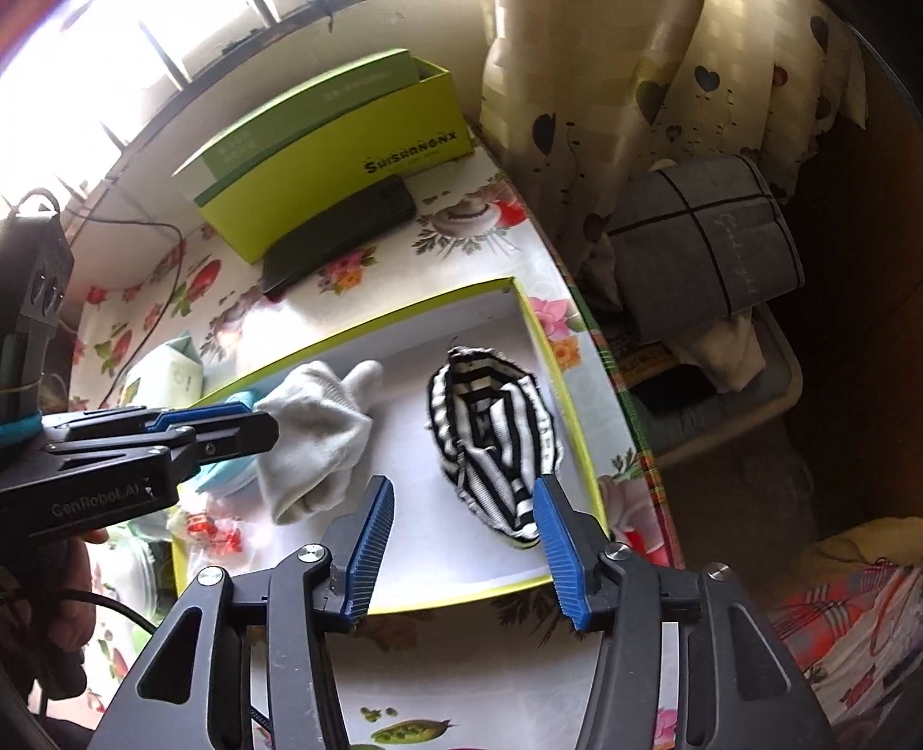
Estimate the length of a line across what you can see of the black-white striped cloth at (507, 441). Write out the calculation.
Real size ≈ 5.2 cm
Opposite edges: (442, 463), (554, 427)
Apparent size = √((554 - 442)² + (463 - 427)²) = 118 px
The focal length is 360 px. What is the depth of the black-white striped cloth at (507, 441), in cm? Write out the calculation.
Distance from the camera = focal length × real size / apparent size = 360 × 5.2 / 118 = 15.9 cm
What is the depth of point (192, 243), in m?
0.415
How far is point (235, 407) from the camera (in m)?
0.162
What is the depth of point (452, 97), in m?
0.243
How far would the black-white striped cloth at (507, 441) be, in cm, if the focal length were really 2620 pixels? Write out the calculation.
Distance from the camera = focal length × real size / apparent size = 2620 × 5.2 / 118 = 115.5 cm
